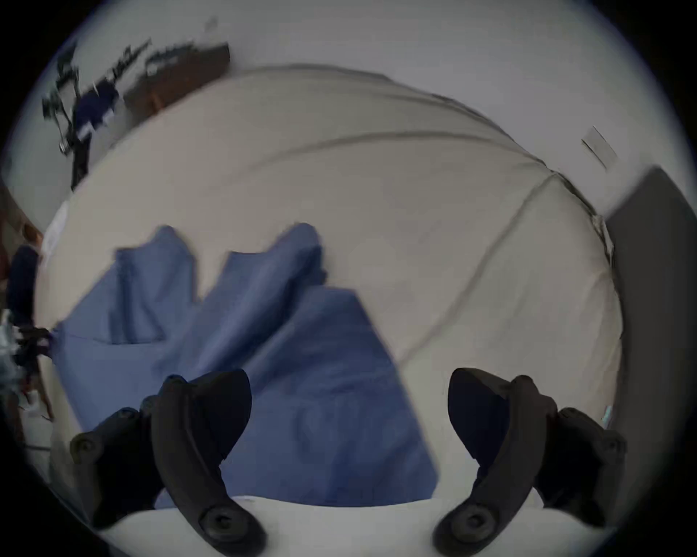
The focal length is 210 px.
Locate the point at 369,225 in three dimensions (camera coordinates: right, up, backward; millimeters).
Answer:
(22, 56, -210)

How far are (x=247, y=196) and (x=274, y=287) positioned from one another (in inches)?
5.10

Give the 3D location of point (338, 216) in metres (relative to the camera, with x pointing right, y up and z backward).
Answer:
(-0.010, 0.066, -0.211)

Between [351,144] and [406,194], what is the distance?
0.121 m

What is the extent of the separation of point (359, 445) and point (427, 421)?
0.062 meters

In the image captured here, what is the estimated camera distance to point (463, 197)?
0.250 meters

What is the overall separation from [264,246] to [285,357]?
0.107 metres

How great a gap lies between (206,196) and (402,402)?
31.1 cm

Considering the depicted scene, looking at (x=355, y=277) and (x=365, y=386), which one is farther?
(x=355, y=277)

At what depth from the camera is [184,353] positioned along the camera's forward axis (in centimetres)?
13.9

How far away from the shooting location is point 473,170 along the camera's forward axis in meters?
0.287

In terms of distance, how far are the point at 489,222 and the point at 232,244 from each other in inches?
12.62

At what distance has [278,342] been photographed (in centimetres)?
15.5

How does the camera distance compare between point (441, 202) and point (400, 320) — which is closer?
point (400, 320)

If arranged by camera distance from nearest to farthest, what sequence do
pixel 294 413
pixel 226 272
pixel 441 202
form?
1. pixel 294 413
2. pixel 226 272
3. pixel 441 202

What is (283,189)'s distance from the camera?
22.0 centimetres

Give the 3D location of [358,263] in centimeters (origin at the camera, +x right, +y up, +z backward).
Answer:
(0.9, 1.5, -19.2)

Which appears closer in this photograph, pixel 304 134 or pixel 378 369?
pixel 378 369

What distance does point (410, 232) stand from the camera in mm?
213

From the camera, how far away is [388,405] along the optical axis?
0.141 metres

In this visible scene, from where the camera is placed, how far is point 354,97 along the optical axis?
14.13 inches

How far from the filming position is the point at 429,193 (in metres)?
0.242

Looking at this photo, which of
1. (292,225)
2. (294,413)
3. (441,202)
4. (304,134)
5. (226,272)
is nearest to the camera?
(294,413)
